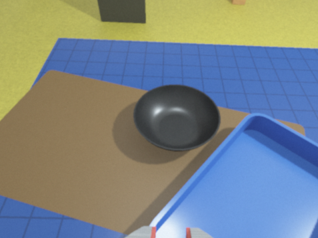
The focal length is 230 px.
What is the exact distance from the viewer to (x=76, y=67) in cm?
59.0

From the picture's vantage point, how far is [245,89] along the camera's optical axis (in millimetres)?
547

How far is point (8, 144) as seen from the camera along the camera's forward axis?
0.441 metres

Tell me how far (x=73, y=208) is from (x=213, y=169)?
23.9 cm

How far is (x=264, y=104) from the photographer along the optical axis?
515mm

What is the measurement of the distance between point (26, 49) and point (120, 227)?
5.578 feet

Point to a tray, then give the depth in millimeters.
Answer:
(266, 206), 365 millimeters

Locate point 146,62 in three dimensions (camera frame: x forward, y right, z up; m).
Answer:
(0.607, -0.030, 0.145)

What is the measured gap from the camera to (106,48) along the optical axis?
64.4 cm

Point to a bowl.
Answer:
(176, 118)

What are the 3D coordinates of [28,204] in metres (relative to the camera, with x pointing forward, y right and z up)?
(0.370, -0.204, -0.135)

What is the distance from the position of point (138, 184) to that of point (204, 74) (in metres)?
0.328

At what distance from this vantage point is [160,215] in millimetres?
314

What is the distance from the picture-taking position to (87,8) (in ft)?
6.796

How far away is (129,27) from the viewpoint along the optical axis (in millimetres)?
1880
